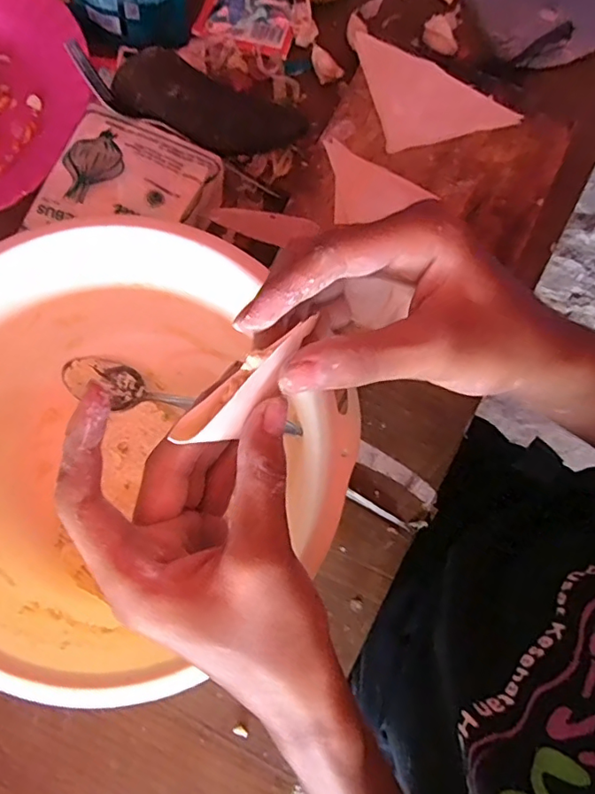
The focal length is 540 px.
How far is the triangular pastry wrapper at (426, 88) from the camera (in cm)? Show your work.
Edge pixels: (377, 115), (522, 116)
Actual span: about 10.7 cm
Span in pixels = sqrt((522 - 377)^2 + (116 - 115)^2) = 145 px
Distance from the camera = focal length * actual span / span in pixels = 540 * 10.7 / 145 = 39.8 cm
